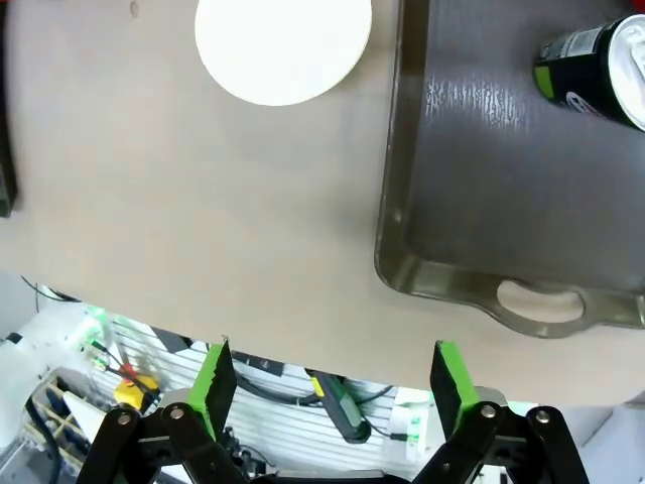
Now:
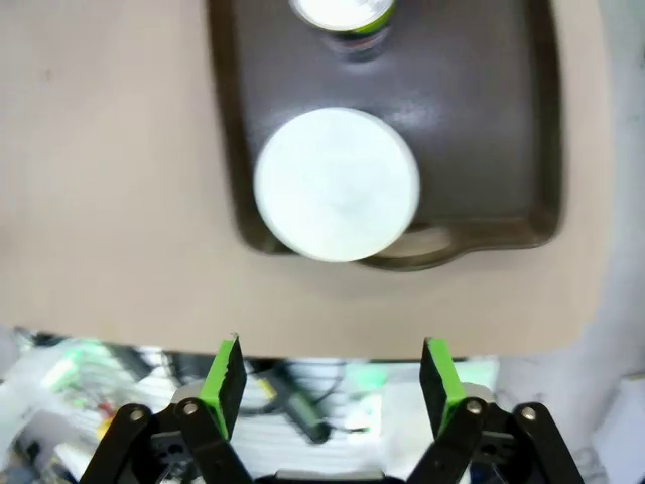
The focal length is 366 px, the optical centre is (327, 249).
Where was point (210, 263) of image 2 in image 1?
[316, 281]
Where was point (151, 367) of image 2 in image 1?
[190, 340]
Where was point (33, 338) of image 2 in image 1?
[56, 294]
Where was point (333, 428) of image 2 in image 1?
[373, 428]
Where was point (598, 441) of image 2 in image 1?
[583, 457]
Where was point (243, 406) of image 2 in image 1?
[283, 394]
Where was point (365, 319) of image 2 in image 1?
[469, 362]
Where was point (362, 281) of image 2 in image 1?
[481, 329]
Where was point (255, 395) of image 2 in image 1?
[299, 385]
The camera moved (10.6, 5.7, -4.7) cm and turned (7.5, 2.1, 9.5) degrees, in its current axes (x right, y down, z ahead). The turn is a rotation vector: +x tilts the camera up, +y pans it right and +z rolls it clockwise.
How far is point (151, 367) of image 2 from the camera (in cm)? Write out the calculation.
Match in image 1: (190, 340)
Lens distortion: too large to triangulate
Estimated depth ≈ 63.1 cm
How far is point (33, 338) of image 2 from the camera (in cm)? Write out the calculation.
Match in image 1: (56, 294)
Lens distortion: too large to triangulate
Estimated depth ≈ 61.9 cm
